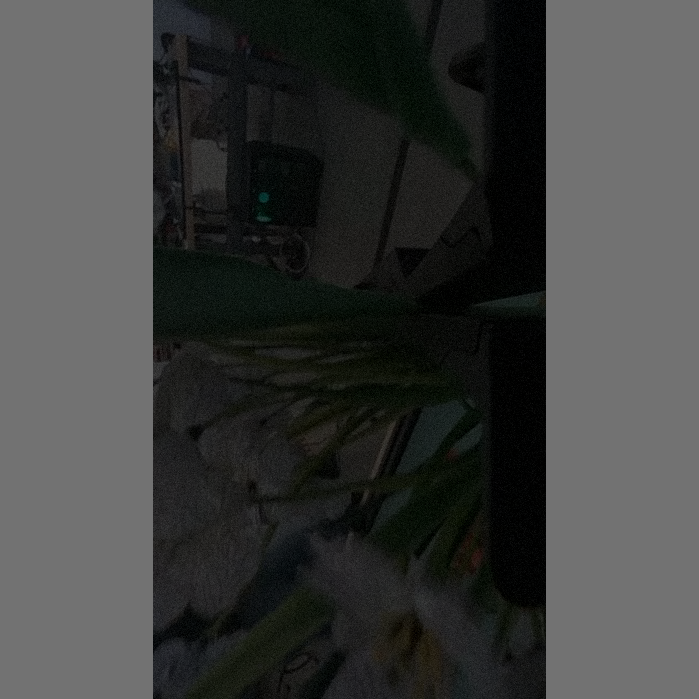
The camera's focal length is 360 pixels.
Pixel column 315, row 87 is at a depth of 249 centimetres.
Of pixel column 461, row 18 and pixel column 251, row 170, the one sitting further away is pixel column 251, row 170.
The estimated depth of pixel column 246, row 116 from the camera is 237 centimetres.
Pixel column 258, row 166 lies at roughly 233 centimetres from the camera.
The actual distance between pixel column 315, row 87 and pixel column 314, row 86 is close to 1 centimetre.
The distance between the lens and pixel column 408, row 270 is 88 centimetres.
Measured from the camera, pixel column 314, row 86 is 249 centimetres away.
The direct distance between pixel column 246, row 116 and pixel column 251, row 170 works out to 40 centimetres.
